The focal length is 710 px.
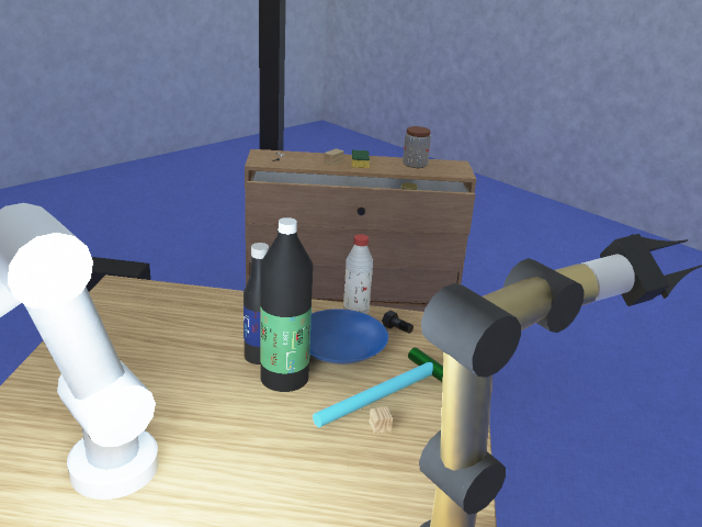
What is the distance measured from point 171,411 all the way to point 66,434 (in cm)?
16.4

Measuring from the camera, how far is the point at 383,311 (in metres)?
1.528

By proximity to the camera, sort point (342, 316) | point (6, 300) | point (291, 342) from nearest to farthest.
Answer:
point (6, 300)
point (291, 342)
point (342, 316)

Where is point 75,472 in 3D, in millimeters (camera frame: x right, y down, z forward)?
(-391, 297, 1018)

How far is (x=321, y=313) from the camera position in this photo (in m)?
1.445

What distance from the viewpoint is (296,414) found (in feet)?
3.967

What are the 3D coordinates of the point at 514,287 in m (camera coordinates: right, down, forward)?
(0.200, 0.029, 0.857)

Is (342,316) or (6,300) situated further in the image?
(342,316)

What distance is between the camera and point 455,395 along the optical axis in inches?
30.90

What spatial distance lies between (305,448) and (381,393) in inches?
6.99

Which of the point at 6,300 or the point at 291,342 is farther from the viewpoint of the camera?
the point at 291,342

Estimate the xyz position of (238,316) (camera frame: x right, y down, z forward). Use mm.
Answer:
(-232, 110, 1476)

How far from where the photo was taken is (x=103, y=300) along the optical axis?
1.504m

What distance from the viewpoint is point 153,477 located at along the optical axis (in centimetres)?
105.9

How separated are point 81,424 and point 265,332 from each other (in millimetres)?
347

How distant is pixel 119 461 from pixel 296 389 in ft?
1.124

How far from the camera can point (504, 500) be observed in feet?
7.240

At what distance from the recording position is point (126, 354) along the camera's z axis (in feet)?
4.390

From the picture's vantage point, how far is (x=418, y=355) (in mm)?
1344

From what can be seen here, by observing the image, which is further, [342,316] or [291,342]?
[342,316]

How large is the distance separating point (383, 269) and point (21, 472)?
1.628 m

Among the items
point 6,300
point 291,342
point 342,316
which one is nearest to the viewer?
point 6,300

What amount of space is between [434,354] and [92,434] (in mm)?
673
